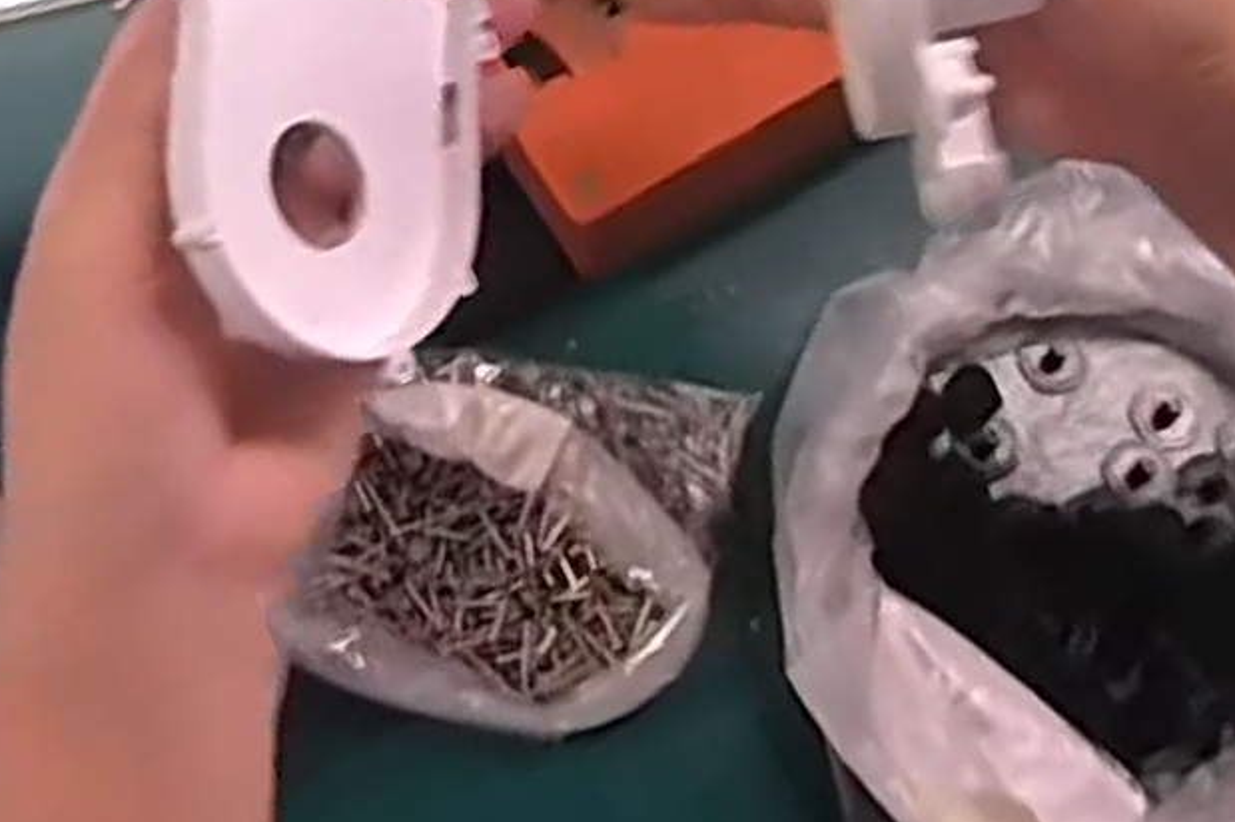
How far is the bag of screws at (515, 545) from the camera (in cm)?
43.2
